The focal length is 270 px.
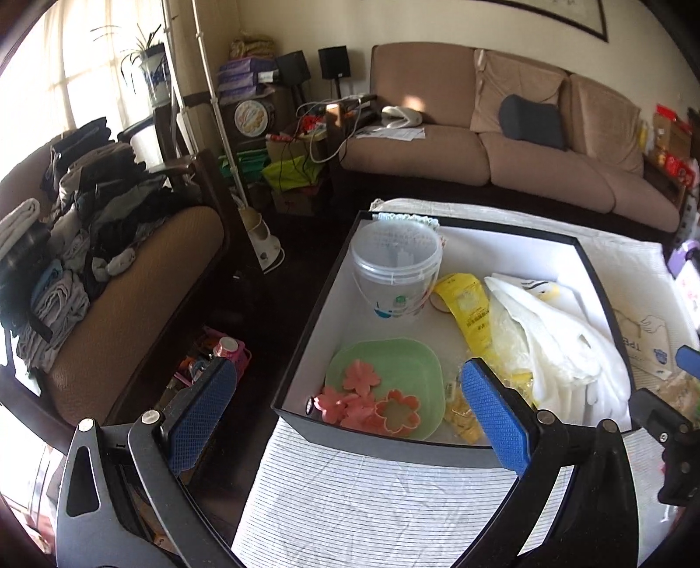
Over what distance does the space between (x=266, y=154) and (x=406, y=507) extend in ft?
4.955

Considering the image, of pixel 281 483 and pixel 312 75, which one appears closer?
pixel 281 483

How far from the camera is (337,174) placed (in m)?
1.090

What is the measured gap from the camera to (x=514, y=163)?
0.833m

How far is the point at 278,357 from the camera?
0.796m

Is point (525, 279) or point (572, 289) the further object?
point (525, 279)

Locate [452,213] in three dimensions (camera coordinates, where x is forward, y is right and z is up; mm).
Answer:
(526, 221, 146)

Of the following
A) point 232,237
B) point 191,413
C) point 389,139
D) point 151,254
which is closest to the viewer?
point 191,413

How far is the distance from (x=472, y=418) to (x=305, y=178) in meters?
1.200

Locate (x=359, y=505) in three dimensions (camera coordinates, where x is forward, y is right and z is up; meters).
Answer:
(0.201, 0.012, -0.222)

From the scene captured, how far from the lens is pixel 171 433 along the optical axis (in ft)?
0.187

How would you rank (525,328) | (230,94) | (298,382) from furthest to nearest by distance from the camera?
(230,94) > (525,328) > (298,382)

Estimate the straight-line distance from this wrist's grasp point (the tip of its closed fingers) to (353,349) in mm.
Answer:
183

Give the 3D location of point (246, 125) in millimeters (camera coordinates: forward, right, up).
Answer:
(1325, -600, 930)

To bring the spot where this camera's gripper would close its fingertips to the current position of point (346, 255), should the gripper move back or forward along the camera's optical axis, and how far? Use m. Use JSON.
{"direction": "forward", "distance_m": 0.169}

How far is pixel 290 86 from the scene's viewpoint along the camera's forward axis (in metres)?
1.317

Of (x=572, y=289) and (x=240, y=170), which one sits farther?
(x=240, y=170)

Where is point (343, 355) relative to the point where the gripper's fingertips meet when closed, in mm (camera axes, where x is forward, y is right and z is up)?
(172, -4, -49)

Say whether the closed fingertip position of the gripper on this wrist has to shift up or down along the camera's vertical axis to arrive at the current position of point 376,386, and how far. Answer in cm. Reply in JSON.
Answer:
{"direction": "down", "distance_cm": 8.2}

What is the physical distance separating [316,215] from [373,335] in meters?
1.089

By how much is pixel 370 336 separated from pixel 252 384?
55.8cm

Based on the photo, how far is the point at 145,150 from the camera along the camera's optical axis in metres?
0.759

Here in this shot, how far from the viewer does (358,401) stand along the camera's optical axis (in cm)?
25.0

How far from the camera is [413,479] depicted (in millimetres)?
215

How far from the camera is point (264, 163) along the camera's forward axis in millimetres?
1273

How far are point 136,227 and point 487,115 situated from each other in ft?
5.011

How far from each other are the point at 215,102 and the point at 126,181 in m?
0.520
